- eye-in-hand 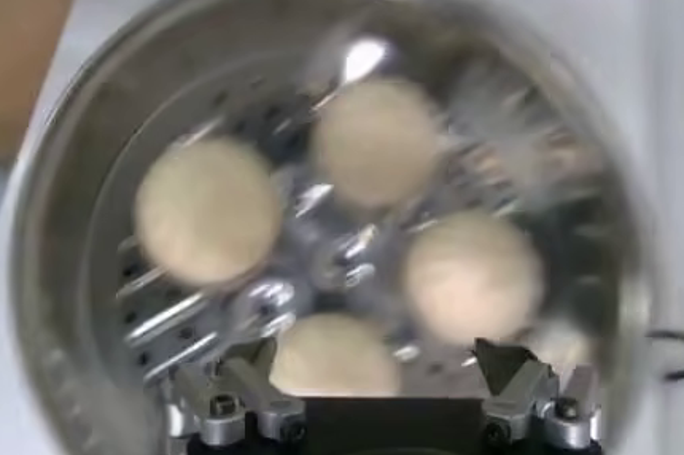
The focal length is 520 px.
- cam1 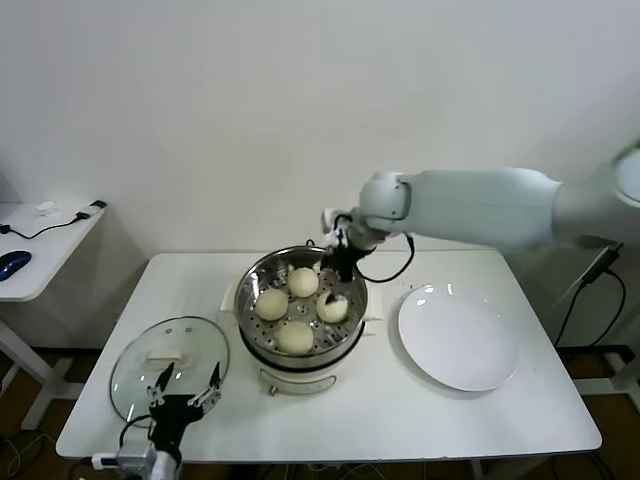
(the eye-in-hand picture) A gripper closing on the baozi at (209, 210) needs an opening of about 77 mm.
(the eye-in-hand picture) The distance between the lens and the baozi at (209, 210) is 263 mm.
